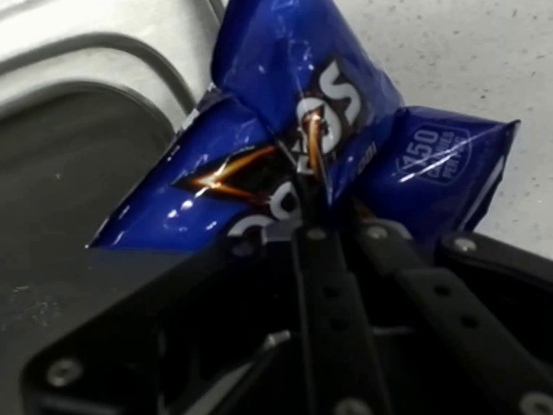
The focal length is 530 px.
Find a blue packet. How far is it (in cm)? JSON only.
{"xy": [427, 185], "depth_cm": 15.2}
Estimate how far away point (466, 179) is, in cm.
14.9
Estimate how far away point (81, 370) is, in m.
0.086
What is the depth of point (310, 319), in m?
0.088
